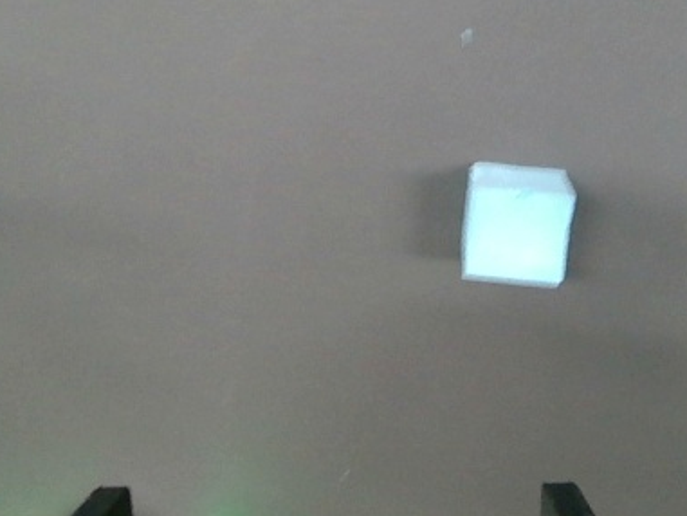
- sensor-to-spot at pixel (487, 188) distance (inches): 16
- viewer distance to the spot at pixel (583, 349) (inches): 20
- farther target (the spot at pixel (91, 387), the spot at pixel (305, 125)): spot at pixel (91, 387)
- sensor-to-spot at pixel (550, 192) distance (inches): 16
